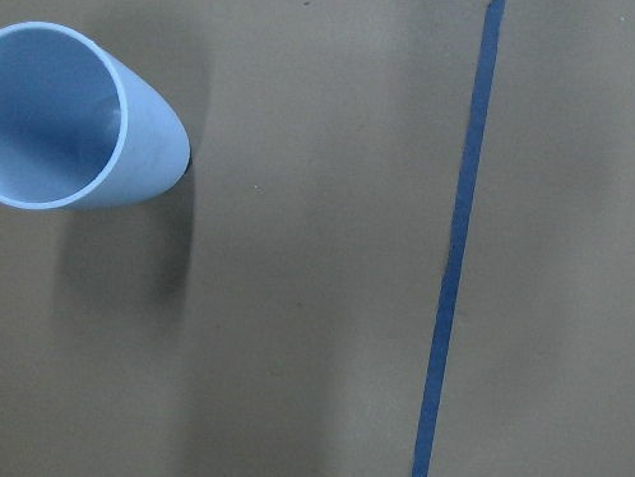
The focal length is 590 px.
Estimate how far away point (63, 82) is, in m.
0.296
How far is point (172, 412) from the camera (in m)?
0.353
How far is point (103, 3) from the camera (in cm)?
34.9
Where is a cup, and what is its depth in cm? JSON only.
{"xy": [77, 134], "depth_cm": 33.2}
